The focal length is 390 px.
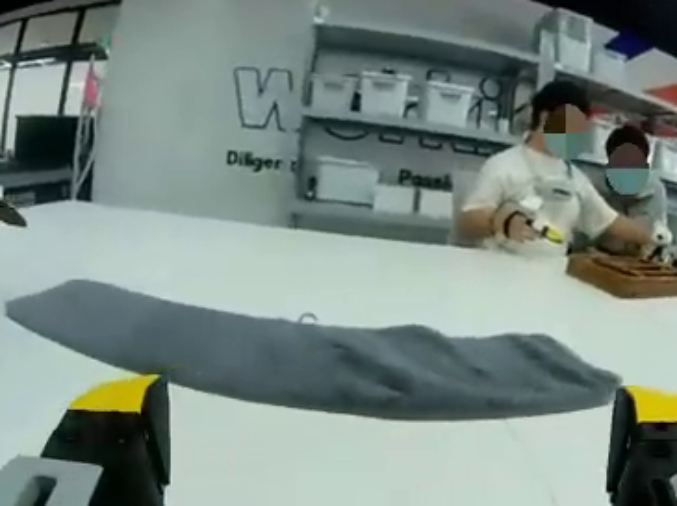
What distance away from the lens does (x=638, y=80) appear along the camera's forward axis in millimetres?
2661

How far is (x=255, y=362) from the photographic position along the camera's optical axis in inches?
15.41

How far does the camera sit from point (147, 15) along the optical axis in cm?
244.5

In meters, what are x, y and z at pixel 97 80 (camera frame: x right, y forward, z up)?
(-1.921, 2.416, 1.258)

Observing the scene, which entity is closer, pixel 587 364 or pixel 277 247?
pixel 587 364

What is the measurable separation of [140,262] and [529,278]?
2.856 feet

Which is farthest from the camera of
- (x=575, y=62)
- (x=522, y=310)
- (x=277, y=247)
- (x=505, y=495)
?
(x=575, y=62)

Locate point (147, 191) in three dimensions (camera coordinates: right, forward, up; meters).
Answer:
(-1.520, 2.819, 0.443)

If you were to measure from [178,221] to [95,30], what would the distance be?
3.473m

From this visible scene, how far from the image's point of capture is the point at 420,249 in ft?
3.689

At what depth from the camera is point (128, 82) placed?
2.577 metres

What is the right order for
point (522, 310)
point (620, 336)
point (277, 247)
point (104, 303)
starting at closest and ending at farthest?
point (104, 303) → point (620, 336) → point (522, 310) → point (277, 247)

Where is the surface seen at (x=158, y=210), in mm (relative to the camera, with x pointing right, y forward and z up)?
(-1429, 2865, 303)

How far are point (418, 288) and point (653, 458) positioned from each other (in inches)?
26.95

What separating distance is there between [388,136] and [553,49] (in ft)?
4.421

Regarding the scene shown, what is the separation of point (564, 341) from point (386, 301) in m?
0.298

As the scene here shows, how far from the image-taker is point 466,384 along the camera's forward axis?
14.70 inches

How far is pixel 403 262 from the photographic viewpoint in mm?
941

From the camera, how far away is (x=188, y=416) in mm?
298

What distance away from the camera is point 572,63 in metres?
2.068

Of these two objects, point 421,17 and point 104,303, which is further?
point 421,17

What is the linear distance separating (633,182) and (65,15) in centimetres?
505.2

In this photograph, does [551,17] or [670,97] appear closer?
[551,17]
